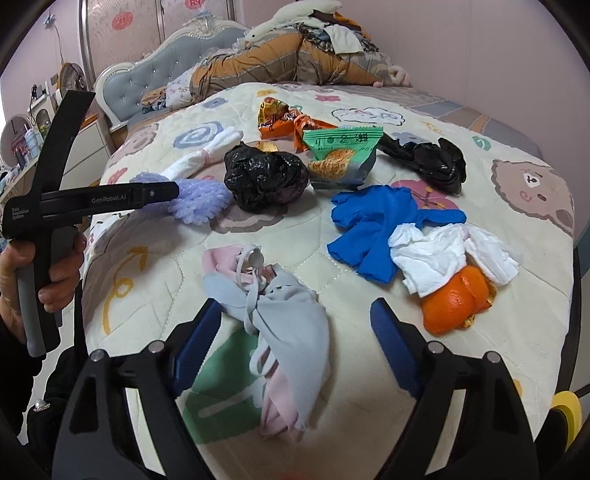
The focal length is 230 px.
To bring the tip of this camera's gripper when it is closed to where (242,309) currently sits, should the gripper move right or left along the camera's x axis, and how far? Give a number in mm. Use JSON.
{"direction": "left", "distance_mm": 30}

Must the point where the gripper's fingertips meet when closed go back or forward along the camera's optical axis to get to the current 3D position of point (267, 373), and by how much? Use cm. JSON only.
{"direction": "back", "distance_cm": 3.2}

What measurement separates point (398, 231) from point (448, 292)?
5.7 cm

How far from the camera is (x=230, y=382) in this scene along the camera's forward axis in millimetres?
103

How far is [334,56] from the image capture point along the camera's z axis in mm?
947

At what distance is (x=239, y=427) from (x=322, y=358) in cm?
5.9

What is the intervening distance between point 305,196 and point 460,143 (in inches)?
15.16

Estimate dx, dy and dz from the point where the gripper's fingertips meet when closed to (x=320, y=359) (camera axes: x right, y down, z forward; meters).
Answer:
(0.011, 0.022, -0.030)

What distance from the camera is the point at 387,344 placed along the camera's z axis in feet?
0.292

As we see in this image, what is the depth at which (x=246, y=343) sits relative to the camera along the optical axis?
0.400 feet

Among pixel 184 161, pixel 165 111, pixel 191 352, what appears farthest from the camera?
pixel 165 111

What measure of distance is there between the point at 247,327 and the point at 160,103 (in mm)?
1640

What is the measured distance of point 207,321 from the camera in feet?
0.305

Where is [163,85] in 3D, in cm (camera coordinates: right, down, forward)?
(-104.9, -121.0, 124.0)

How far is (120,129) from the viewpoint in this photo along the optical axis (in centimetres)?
121.4

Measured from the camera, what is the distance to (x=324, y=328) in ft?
0.368

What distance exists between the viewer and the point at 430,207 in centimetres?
20.7

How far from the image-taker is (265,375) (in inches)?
3.84

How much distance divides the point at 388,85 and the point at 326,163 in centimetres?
150.0

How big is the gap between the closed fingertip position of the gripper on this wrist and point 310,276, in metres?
0.032

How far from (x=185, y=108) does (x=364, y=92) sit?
0.972 m

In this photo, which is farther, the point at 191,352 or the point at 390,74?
the point at 390,74

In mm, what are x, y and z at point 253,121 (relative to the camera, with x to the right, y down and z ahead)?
(-94, -256, 436)

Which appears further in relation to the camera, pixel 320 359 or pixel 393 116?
pixel 393 116

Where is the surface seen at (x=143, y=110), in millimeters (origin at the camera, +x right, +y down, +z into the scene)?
(-1093, -923, 1151)

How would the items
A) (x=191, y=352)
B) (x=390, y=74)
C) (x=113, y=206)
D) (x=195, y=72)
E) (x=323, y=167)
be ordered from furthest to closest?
(x=390, y=74) → (x=195, y=72) → (x=323, y=167) → (x=113, y=206) → (x=191, y=352)

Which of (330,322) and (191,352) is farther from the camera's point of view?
(330,322)
